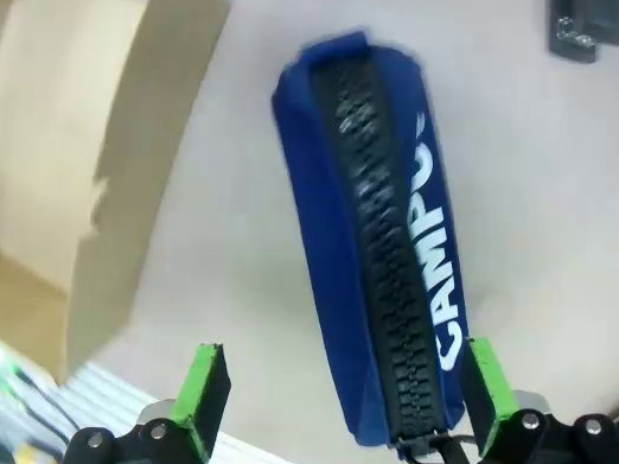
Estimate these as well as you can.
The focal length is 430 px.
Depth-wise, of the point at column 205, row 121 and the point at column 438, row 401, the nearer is the point at column 438, row 401.
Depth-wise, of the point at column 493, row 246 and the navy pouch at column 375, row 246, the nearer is the navy pouch at column 375, row 246.
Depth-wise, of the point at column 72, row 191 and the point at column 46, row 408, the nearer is the point at column 72, row 191.
